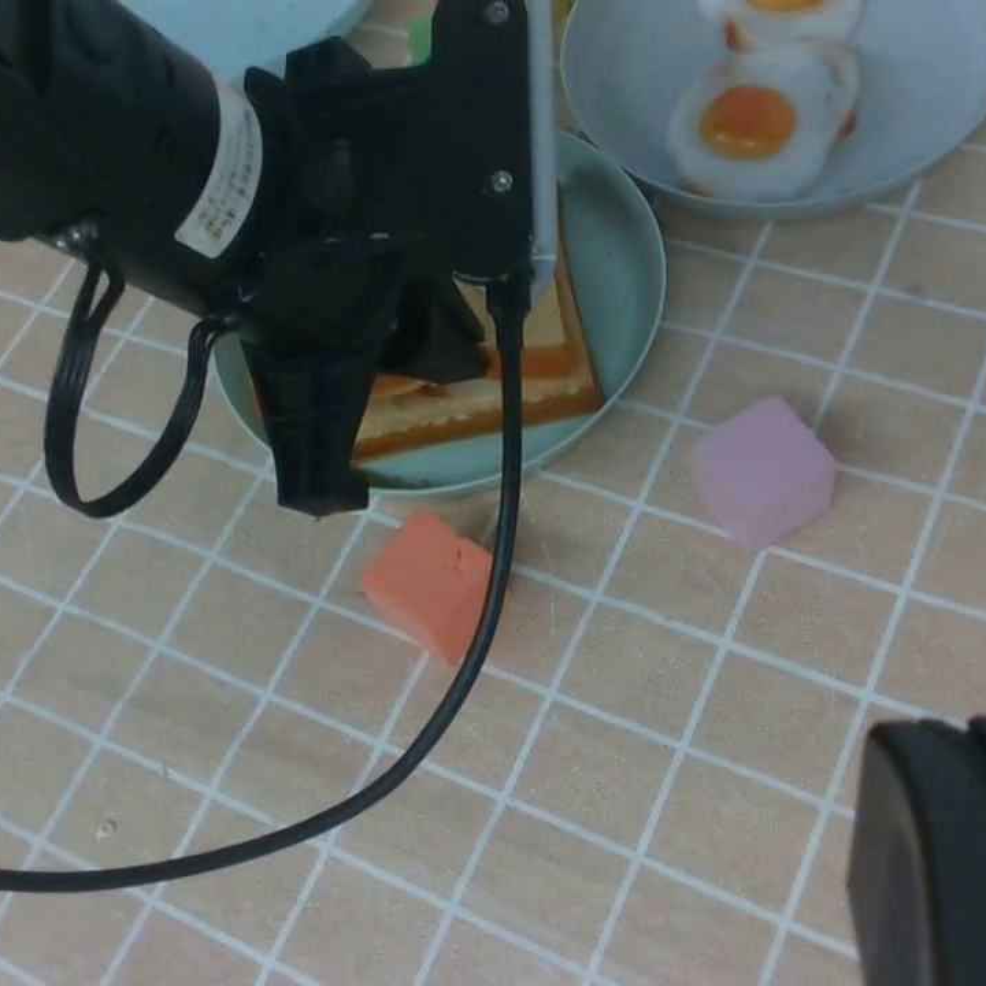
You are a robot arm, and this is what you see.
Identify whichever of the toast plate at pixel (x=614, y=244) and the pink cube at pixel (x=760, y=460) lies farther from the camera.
toast plate
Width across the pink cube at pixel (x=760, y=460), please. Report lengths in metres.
0.044
